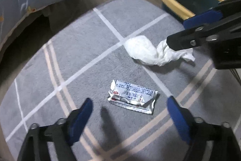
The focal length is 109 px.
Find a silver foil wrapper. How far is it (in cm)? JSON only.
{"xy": [133, 96], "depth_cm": 12.5}
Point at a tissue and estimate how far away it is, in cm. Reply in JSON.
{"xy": [147, 51], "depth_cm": 13.6}
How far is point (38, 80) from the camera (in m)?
0.14
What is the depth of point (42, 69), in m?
0.15
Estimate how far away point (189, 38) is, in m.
0.08
